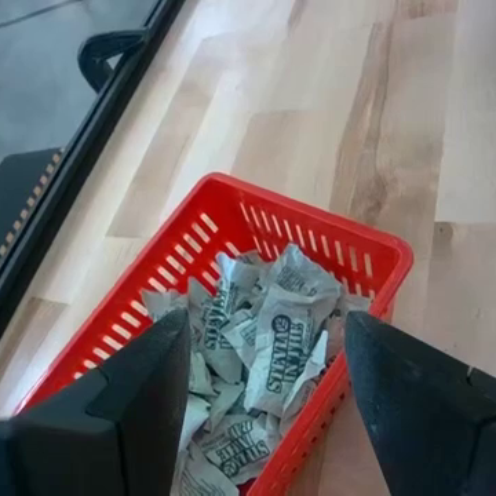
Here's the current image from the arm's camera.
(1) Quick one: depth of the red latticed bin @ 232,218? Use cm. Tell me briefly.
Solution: The red latticed bin @ 232,218 has a depth from the camera of 23.5 cm.
